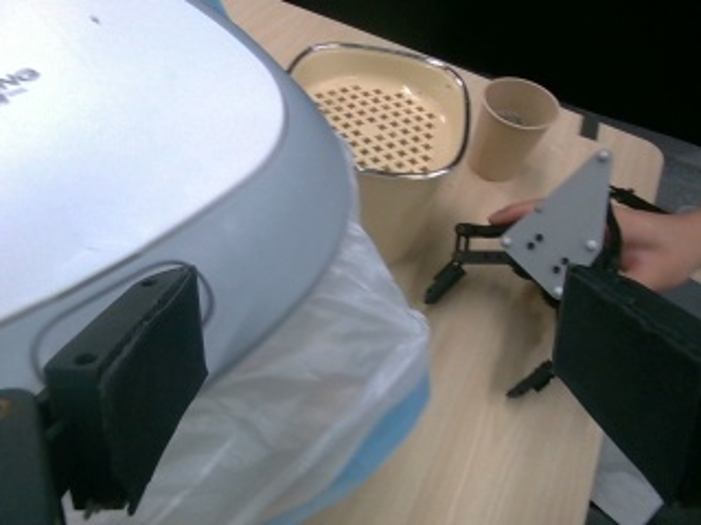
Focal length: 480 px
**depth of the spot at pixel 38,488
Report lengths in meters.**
That's 0.047 m.

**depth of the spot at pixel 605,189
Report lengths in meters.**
That's 0.286 m.

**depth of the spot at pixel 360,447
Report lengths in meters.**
That's 0.166 m.

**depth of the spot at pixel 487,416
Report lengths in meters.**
That's 0.365 m.

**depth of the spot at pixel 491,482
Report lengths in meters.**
That's 0.339 m.

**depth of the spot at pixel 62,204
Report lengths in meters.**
That's 0.126 m.

